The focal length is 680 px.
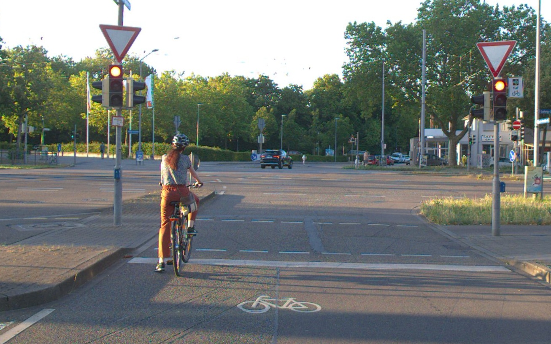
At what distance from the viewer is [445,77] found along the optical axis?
222 feet

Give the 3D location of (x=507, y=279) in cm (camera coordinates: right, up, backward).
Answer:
(310, -137, -898)

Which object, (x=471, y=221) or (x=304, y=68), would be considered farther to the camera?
(x=304, y=68)

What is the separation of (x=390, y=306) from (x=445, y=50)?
6224cm

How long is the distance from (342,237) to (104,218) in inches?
223

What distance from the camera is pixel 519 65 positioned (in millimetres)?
66949

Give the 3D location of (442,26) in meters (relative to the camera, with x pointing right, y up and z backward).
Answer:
(15.36, 12.78, -61.59)

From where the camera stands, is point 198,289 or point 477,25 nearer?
point 198,289

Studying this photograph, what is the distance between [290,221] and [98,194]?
9.79 meters

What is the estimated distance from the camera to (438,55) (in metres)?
66.4

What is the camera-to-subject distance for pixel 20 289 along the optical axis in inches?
281

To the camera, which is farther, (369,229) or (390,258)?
(369,229)

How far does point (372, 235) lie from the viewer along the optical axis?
13757 mm

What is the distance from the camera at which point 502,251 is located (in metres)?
11.8

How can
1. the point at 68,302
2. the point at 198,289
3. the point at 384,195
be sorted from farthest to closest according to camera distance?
the point at 384,195, the point at 198,289, the point at 68,302

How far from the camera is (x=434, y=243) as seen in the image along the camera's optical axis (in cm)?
1289

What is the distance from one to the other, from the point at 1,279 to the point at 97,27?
7.59 metres

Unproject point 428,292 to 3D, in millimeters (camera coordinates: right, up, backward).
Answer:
(1792, -1350, -7918)

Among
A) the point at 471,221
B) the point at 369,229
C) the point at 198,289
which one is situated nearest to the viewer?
the point at 198,289

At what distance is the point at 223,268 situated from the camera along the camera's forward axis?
952cm

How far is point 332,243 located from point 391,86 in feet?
179

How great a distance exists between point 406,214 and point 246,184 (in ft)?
40.3

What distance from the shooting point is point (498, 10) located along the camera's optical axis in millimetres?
67984
